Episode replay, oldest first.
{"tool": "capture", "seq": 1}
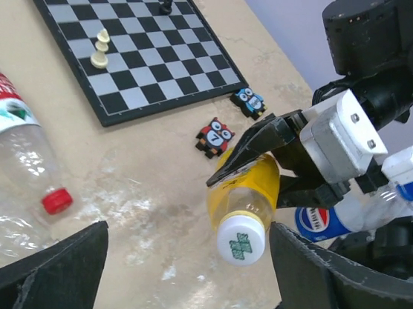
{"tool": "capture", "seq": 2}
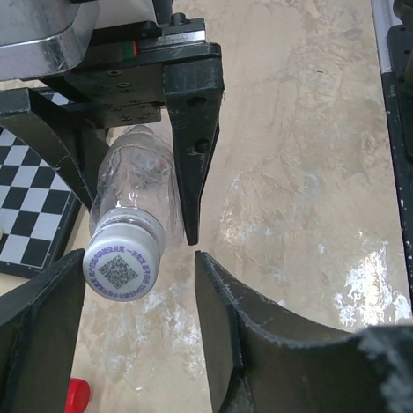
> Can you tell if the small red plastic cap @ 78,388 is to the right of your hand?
Nope
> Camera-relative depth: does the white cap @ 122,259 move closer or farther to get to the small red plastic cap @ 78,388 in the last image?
farther
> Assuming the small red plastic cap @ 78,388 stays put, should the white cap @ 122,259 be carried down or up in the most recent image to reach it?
down
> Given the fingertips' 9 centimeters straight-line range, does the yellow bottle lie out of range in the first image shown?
Nope
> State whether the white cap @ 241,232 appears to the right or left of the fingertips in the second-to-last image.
right
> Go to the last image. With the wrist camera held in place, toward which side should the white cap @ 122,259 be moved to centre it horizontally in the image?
right
